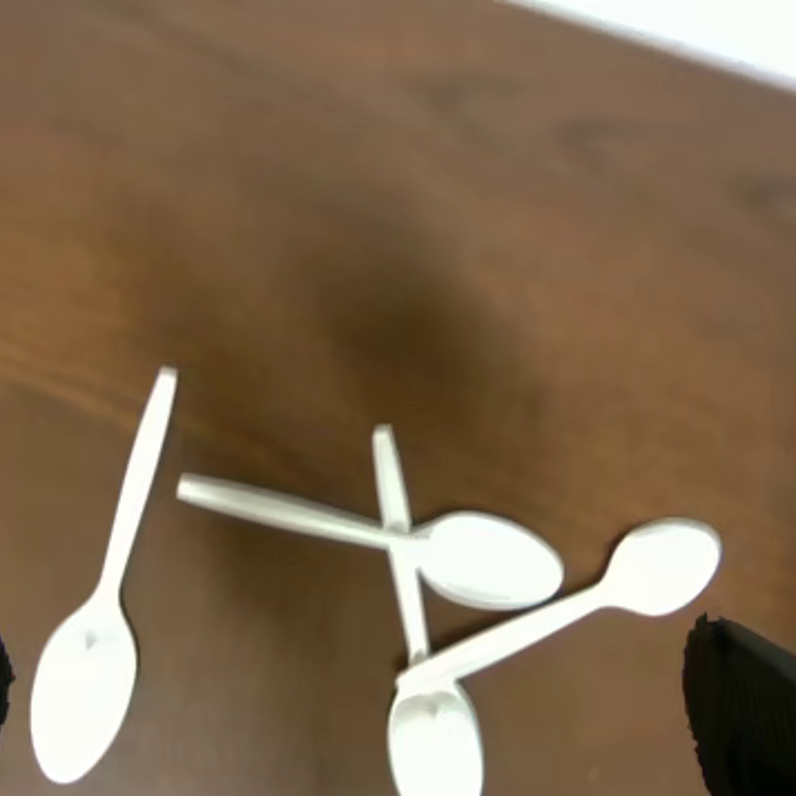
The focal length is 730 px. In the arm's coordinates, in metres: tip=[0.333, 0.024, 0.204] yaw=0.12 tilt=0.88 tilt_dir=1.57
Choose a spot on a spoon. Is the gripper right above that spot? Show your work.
Spoon: at (81, 692)
Where the gripper would land: (255, 698)
Offset right in the image: about -0.066 m
Offset up in the image: about 0.002 m
Image right, in the arm's axes = (cos(yaw), sin(yaw)) = (cos(0.12), sin(0.12)) = (0.993, 0.120)
Image up, in the arm's axes = (-sin(yaw), cos(yaw)) = (-0.120, 0.993)
Move = offset right * image right + offset up * image up = -0.066 * (0.993, 0.120) + 0.002 * (-0.120, 0.993) = (-0.066, -0.006) m
Target = tip + move = (0.333, 0.024) + (-0.066, -0.006) = (0.267, 0.018) m
Length of the move = sqrt((-0.066)^2 + (-0.006)^2) = 0.066 m
Lined up (within 0.02 m)? 0.066 >= 0.02, so no
